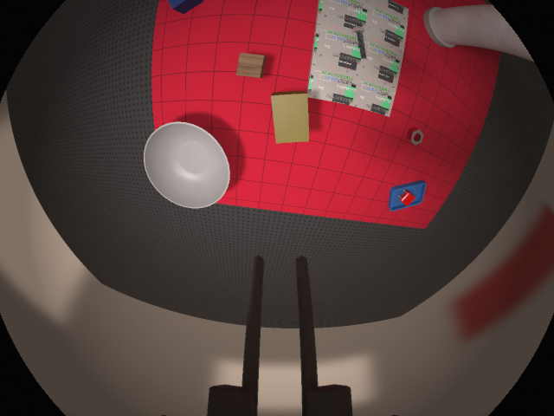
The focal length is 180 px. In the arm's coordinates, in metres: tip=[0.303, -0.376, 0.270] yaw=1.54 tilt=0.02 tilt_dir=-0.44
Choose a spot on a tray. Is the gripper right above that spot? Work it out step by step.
Tray: at (412, 188)
Where the gripper would land: (280, 140)
Gap right in the image ≈ 0.336 m
Gap up in the image ≈ -0.116 m
Image right, in the arm's axes = (cos(yaw), sin(yaw)) = (cos(1.54), sin(1.54)) = (0.031, 1.000)
Image up, in the arm's axes = (-sin(yaw), cos(yaw)) = (-1.000, 0.031)
Move = gap right × image right + gap up × image up = 0.336 × (0.031, 1.000) + (-0.116) × (-1.000, 0.031) = (0.126, 0.332) m
New position = tip + move = (0.303, -0.376) + (0.126, 0.332) = (0.429, -0.044) m
Distance to move = √(0.126² + 0.332²) = 0.355 m
Lined up (within 0.02 m)? 0.355 ≥ 0.02, so no
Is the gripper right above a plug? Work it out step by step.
Plug: at (407, 198)
Where the gripper would land: (280, 140)
Gap right in the image ≈ 0.317 m
Gap up in the image ≈ -0.135 m
Image right, in the arm's axes = (cos(yaw), sin(yaw)) = (cos(1.54), sin(1.54)) = (0.031, 1.000)
Image up, in the arm's axes = (-sin(yaw), cos(yaw)) = (-1.000, 0.031)
Move = gap right × image right + gap up × image up = 0.317 × (0.031, 1.000) + (-0.135) × (-1.000, 0.031) = (0.145, 0.313) m
New position = tip + move = (0.303, -0.376) + (0.145, 0.313) = (0.448, -0.063) m
Distance to move = √(0.145² + 0.313²) = 0.345 m
Lined up (within 0.02 m)? 0.345 ≥ 0.02, so no
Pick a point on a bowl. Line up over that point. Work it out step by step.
Bowl: at (186, 165)
Where the gripper would land: (280, 140)
Gap right in the image ≈ -0.197 m
Gap up in the image ≈ -0.066 m
Image right, in the arm's axes = (cos(yaw), sin(yaw)) = (cos(1.54), sin(1.54)) = (0.031, 1.000)
Image up, in the arm's axes = (-sin(yaw), cos(yaw)) = (-1.000, 0.031)
Move = gap right × image right + gap up × image up = -0.197 × (0.031, 1.000) + (-0.066) × (-1.000, 0.031) = (0.060, -0.199) m
New position = tip + move = (0.303, -0.376) + (0.060, -0.199) = (0.363, -0.575) m
Distance to move = √(0.060² + (-0.199)²) = 0.208 m
Already lined up (within 0.02 m)? 0.208 ≥ 0.02, so no
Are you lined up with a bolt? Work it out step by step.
Bolt: at (360, 41)
Where the gripper would land: (280, 140)
Gap right in the image ≈ 0.123 m
Gap up in the image ≈ 0.170 m
Image right, in the arm's axes = (cos(yaw), sin(yaw)) = (cos(1.54), sin(1.54)) = (0.031, 1.000)
Image up, in the arm's axes = (-sin(yaw), cos(yaw)) = (-1.000, 0.031)
Move = gap right × image right + gap up × image up = 0.123 × (0.031, 1.000) + 0.170 × (-1.000, 0.031) = (-0.166, 0.128) m
New position = tip + move = (0.303, -0.376) + (-0.166, 0.128) = (0.137, -0.248) m
Distance to move = √((-0.166)² + 0.128²) = 0.210 m
Lined up (within 0.02 m)? 0.210 ≥ 0.02, so no
